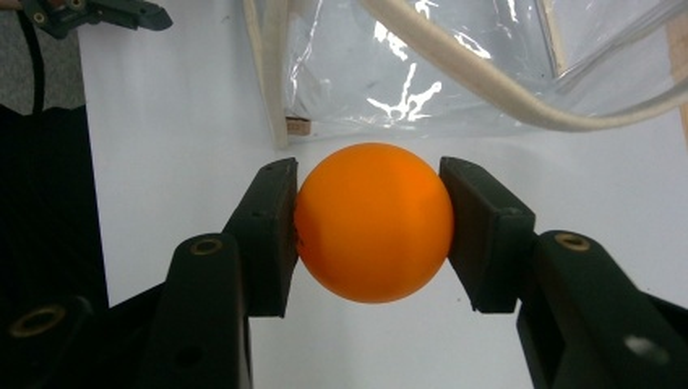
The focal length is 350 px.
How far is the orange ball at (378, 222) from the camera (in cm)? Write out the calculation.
Actual size ≈ 4.1 cm
Edge pixels: (296, 222), (451, 222)
Size in the image = 451 - 296 = 155 px
Distance = focal length × actual size / size in the image = 350 × 4.1 / 155 = 9.3 cm
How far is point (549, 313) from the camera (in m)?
0.069
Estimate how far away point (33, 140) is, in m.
0.425
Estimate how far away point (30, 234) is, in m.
0.392
